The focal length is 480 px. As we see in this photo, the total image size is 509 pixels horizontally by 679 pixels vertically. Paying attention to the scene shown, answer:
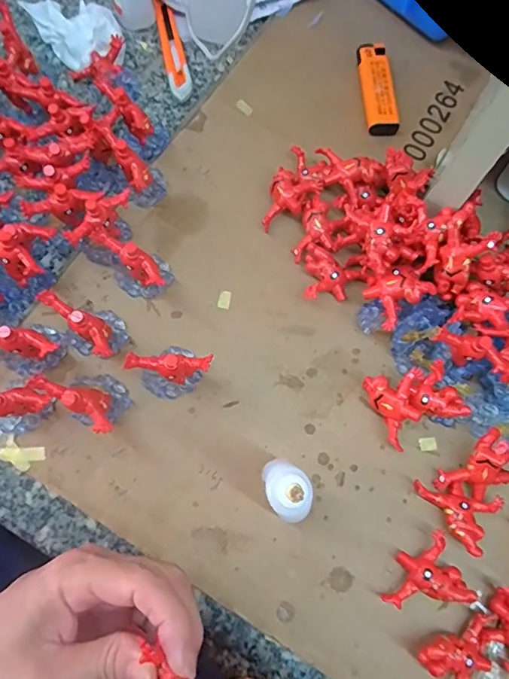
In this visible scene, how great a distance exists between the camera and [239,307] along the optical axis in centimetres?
33.0

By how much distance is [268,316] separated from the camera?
0.33 meters

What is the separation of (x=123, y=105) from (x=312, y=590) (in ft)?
1.08

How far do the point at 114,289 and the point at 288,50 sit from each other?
0.25 meters

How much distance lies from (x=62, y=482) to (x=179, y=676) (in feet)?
0.45

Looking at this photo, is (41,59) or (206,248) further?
(41,59)

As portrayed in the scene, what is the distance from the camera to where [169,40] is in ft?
1.31

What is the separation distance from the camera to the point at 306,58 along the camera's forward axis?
397mm

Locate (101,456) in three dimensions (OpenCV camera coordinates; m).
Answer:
(-0.094, 0.072, 0.298)

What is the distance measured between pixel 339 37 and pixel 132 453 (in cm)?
36.7

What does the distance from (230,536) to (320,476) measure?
6.4cm

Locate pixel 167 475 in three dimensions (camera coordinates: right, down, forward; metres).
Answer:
(-0.053, 0.083, 0.295)

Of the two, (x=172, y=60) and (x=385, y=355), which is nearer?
(x=385, y=355)

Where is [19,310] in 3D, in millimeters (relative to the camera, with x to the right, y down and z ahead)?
(-158, -20, 326)

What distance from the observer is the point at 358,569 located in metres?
0.28

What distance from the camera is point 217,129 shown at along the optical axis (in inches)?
14.76

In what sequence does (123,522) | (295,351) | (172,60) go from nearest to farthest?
(123,522), (295,351), (172,60)

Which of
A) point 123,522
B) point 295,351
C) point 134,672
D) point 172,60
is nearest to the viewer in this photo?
point 134,672

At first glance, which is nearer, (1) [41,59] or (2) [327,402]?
(2) [327,402]

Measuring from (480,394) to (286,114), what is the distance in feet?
0.83

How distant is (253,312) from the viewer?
33.0 cm

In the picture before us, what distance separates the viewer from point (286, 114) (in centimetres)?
38.2

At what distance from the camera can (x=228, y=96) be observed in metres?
0.38
